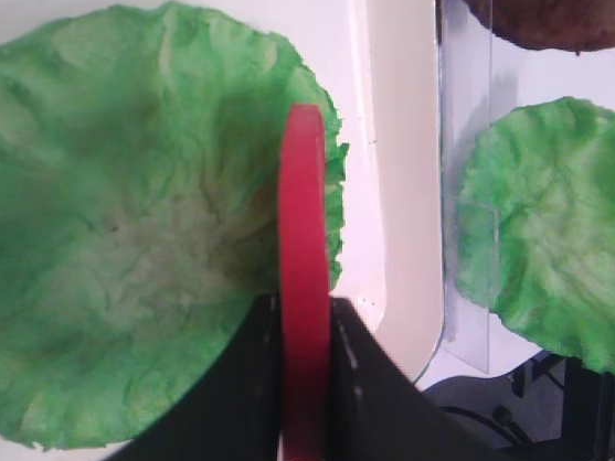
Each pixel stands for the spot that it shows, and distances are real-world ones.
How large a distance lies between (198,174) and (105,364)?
0.056 metres

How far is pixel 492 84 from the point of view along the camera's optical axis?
0.239 metres

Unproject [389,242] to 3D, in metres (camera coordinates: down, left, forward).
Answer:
(0.005, -0.034, 0.224)

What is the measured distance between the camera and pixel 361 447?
0.220ft

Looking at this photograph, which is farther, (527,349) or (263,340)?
(527,349)

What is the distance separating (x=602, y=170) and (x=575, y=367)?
21.3 cm

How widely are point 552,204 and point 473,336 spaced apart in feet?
0.223

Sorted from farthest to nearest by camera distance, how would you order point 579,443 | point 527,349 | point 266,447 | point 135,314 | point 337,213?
point 579,443, point 527,349, point 337,213, point 135,314, point 266,447

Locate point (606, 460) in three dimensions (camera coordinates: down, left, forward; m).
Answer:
(0.154, -0.201, 0.380)

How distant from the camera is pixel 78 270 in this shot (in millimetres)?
134

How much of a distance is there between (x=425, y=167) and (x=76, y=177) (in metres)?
0.123

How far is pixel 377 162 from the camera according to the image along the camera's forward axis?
0.209 metres

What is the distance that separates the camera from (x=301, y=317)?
0.093 m

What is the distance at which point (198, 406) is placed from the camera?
77mm

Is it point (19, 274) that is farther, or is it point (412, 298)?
point (412, 298)

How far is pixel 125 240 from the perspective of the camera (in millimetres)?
139

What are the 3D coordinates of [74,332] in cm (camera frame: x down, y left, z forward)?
(2.6, 5.9, 13.9)

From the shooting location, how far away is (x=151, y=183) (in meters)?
0.138

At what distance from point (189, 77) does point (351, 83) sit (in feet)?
0.242

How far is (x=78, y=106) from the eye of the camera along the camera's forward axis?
0.120 m

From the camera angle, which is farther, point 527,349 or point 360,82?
point 527,349

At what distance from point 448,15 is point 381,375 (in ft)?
0.507

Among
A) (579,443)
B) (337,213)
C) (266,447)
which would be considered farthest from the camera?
(579,443)
